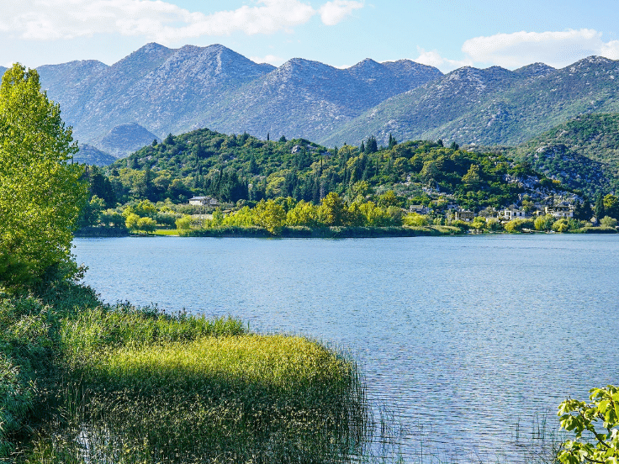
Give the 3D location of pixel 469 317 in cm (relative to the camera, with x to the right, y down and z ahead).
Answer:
(970, 515, 3987)

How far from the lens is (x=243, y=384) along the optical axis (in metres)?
18.9

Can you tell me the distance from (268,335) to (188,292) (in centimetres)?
2095

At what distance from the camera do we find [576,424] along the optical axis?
233 inches

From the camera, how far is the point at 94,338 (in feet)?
77.8

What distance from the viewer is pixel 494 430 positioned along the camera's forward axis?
18213 millimetres

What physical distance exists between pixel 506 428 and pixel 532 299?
32.0 meters

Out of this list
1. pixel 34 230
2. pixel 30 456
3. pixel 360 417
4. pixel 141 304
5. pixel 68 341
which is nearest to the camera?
pixel 30 456

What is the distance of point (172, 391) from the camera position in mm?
18441

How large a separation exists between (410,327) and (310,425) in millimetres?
19913

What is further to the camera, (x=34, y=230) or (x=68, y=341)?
(x=34, y=230)

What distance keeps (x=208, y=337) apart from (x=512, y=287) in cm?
3701

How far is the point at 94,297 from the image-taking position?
36351 mm

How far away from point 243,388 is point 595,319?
2803cm

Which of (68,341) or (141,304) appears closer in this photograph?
(68,341)

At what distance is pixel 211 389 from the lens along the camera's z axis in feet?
60.6

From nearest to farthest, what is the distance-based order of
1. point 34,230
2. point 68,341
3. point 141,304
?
point 68,341
point 34,230
point 141,304

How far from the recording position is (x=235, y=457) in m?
14.3

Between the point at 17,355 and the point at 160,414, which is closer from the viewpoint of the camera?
the point at 160,414

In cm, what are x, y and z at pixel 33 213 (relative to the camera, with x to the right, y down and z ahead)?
(-1296, -87, 3225)

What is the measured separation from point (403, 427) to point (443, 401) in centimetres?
344

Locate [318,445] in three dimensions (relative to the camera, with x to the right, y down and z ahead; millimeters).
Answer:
(227, 4976, 15649)

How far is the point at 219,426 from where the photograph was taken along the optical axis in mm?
15639
